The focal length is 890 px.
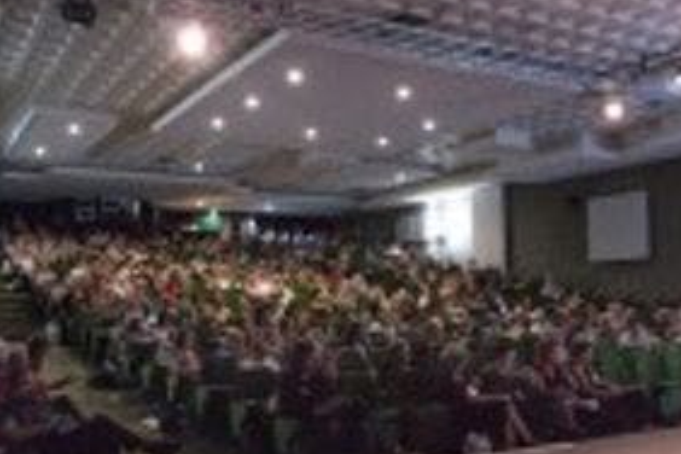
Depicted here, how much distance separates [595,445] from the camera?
14.8 ft

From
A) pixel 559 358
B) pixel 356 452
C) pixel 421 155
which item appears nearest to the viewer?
pixel 356 452

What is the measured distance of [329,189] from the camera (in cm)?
2093

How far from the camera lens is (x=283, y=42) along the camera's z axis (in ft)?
27.6

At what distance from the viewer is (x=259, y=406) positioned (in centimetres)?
650

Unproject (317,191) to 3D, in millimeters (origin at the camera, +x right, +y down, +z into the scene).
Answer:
(-584, -829, 21269)

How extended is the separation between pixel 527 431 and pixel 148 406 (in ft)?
11.8

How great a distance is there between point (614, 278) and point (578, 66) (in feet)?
24.4

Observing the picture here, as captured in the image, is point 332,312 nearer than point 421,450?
No

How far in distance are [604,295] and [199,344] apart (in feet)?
32.0

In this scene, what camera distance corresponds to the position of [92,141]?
14.3 m

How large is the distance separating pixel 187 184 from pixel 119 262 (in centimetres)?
504

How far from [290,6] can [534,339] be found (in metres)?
3.92

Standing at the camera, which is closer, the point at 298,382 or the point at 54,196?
the point at 298,382

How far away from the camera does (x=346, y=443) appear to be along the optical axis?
5721 mm

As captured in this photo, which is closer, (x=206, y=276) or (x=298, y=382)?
(x=298, y=382)

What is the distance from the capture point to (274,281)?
14290 mm

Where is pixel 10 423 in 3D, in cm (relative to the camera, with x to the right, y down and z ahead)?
(-189, 114, 495)

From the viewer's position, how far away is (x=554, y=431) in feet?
21.7

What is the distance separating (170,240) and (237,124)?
818 centimetres

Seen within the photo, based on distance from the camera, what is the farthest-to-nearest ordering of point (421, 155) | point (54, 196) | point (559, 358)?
point (54, 196) → point (421, 155) → point (559, 358)

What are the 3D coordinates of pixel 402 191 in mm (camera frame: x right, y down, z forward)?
(1359, -808, 21010)

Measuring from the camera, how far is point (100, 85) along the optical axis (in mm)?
10731
